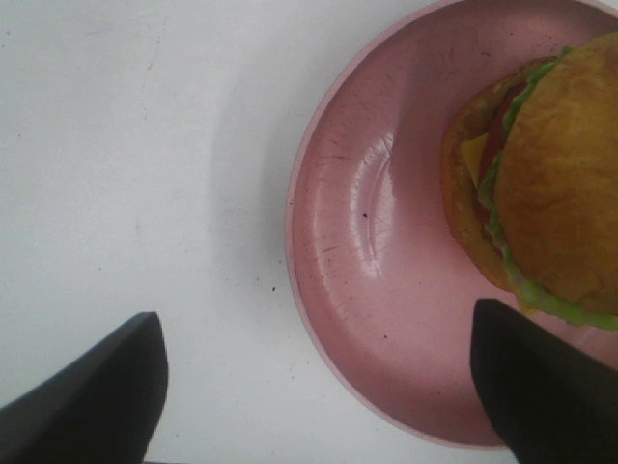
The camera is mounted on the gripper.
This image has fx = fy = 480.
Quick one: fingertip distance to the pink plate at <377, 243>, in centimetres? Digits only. 11.9
